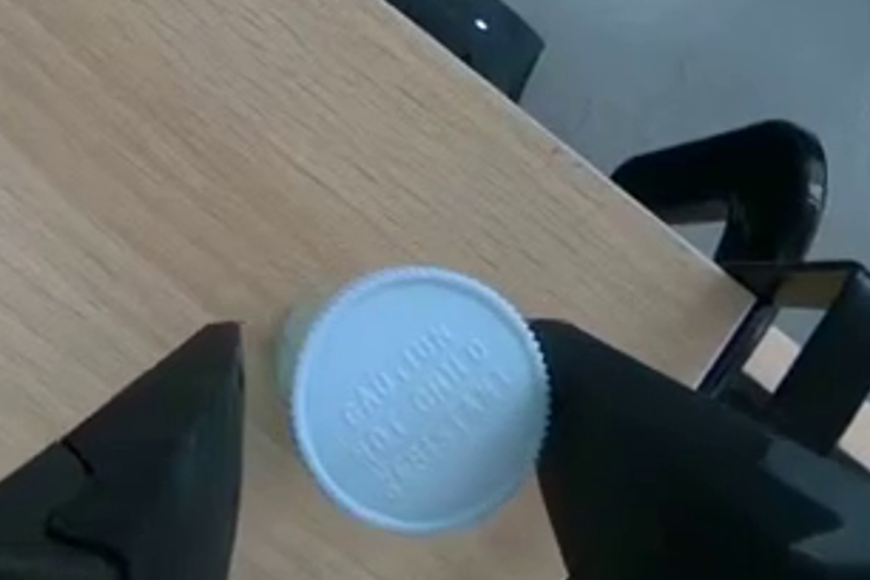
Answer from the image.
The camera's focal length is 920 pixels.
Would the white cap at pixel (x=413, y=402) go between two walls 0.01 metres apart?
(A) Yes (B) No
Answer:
B
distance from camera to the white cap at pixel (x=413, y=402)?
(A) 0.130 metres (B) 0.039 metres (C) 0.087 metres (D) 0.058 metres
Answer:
C
